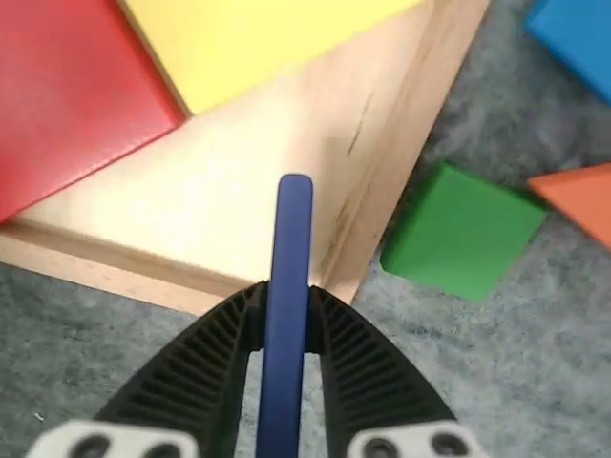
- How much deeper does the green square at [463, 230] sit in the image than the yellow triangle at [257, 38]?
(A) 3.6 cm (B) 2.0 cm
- (B) 2.0 cm
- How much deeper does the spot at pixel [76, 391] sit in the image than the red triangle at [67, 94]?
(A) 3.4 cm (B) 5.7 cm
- (B) 5.7 cm
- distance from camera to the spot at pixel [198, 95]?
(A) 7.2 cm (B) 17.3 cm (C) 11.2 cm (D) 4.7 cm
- (C) 11.2 cm
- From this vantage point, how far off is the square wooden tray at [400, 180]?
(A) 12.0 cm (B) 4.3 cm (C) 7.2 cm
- (A) 12.0 cm
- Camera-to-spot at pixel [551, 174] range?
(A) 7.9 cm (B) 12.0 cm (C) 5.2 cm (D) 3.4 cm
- (B) 12.0 cm
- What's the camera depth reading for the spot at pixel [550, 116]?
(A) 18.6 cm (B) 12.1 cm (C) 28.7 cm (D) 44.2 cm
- (B) 12.1 cm
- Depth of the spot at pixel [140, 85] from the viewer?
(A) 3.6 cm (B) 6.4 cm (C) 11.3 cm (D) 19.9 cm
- (C) 11.3 cm
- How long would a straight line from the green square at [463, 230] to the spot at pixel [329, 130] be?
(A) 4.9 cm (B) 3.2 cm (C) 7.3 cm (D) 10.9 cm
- (A) 4.9 cm
